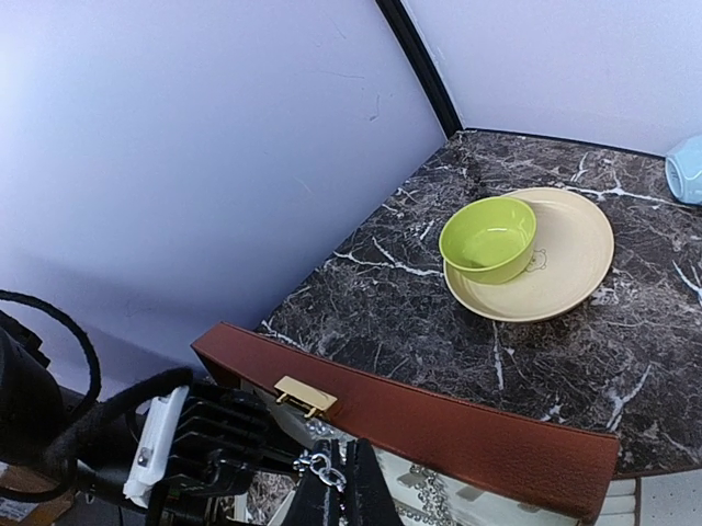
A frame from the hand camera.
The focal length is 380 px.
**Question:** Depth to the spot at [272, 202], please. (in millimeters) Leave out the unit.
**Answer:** 593

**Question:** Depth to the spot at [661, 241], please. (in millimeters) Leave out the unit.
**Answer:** 305

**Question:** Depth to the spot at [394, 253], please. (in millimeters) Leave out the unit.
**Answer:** 534

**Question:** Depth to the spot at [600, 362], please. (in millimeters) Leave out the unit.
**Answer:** 277

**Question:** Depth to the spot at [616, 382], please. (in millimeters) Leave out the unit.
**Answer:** 255

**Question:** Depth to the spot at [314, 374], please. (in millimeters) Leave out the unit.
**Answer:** 155

